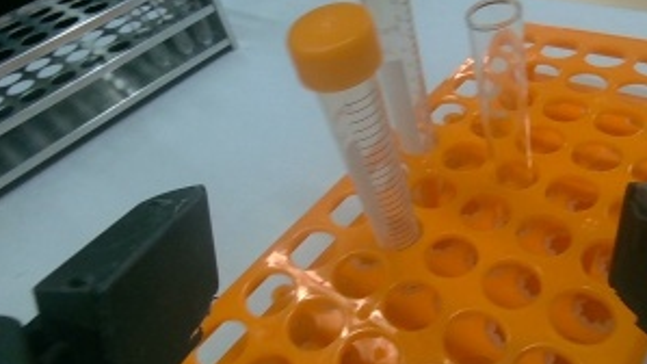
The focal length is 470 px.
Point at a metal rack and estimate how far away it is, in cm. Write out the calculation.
Pixel: (29, 81)
Opposite edges: (18, 9), (94, 128)
Size in pixels = sqrt((94 - 18)^2 + (128 - 9)^2) = 141 px
Actual size: about 11.0 cm
Depth = focal length * actual size / size in pixels = 470 * 11.0 / 141 = 36.7 cm
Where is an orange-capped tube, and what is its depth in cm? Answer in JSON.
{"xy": [334, 48], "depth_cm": 10.2}
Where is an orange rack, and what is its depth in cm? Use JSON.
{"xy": [442, 356], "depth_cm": 13.6}
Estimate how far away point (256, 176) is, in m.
0.288
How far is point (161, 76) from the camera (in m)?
0.377
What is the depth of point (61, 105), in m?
0.338
